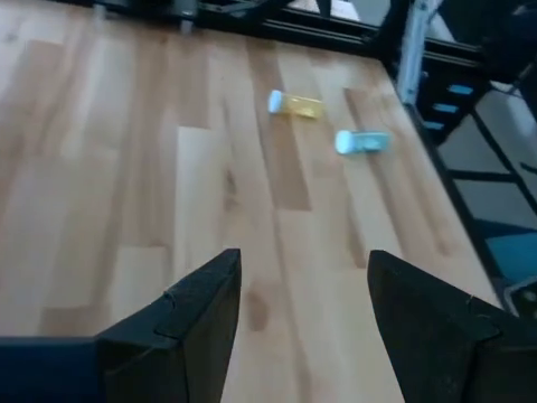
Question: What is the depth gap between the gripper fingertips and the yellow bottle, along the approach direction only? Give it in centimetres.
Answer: 35 cm

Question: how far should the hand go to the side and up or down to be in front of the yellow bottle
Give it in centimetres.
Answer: 0 cm left / 2 cm up

